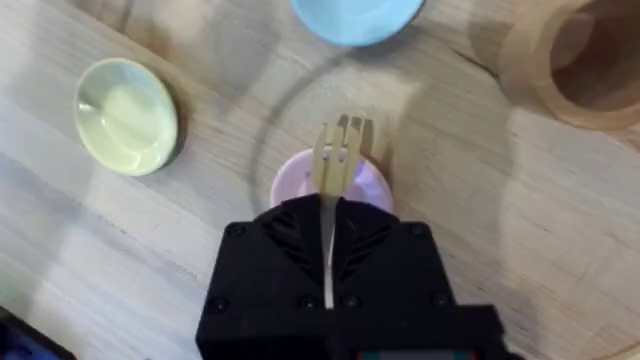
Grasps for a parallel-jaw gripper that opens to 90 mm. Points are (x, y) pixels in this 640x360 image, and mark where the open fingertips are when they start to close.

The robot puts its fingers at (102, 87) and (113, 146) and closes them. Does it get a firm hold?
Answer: No

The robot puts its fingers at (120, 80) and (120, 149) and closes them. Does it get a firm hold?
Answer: No

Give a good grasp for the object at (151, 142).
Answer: [[117, 51], [149, 179]]

